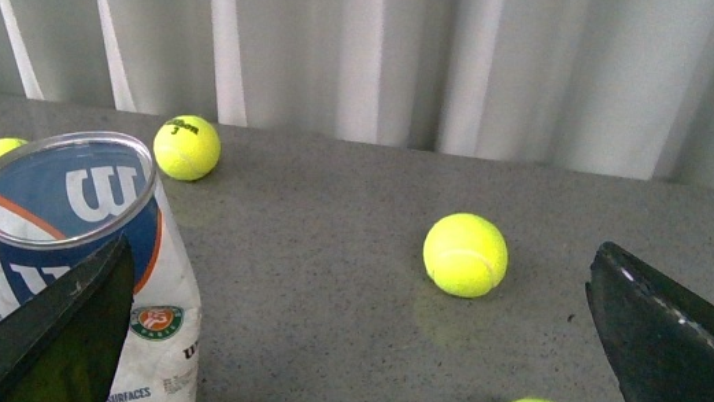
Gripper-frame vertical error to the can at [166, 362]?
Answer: 15.5 centimetres down
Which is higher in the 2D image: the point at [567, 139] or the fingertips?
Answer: the point at [567, 139]
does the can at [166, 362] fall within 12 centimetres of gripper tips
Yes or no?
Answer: no
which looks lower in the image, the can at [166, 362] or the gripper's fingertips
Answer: the can at [166, 362]
